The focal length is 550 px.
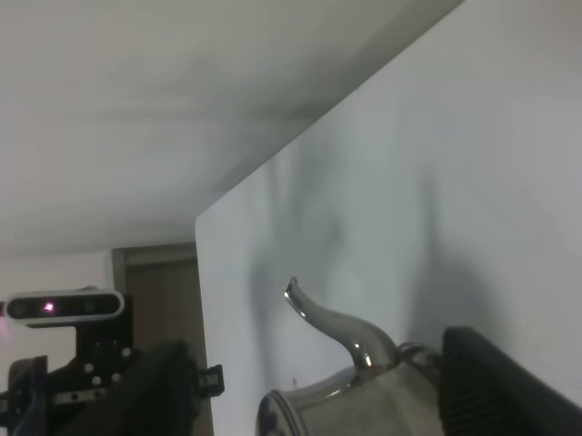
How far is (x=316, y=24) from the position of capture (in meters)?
0.355

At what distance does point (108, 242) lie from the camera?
0.947m

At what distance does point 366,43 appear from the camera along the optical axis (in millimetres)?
389

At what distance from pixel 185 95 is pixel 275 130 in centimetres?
12.7

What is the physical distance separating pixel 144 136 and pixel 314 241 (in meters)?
0.200

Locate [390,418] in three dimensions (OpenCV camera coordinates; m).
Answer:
(0.043, 0.085, 0.237)

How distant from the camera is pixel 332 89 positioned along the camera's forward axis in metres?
0.468

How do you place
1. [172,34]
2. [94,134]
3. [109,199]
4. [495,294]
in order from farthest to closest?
[109,199] → [94,134] → [172,34] → [495,294]

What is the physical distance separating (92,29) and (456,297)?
0.257m

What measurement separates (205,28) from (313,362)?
274 millimetres

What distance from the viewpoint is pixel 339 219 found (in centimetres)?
39.5

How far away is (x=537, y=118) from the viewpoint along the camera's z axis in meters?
0.219

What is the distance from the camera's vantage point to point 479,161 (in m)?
0.252

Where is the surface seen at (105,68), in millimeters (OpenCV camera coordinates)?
(-127, -105, 380)

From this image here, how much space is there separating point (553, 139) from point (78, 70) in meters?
0.305

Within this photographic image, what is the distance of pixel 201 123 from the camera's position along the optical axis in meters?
0.513

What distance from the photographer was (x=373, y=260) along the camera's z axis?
35.1cm

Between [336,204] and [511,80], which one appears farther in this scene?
[336,204]

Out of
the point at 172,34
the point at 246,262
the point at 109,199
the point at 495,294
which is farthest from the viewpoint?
the point at 109,199

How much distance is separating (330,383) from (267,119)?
32.0cm

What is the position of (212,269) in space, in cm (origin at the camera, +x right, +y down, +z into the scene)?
(-11.7, 7.3, 82.5)

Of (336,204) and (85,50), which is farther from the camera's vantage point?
(336,204)

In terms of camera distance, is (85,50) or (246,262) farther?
(246,262)
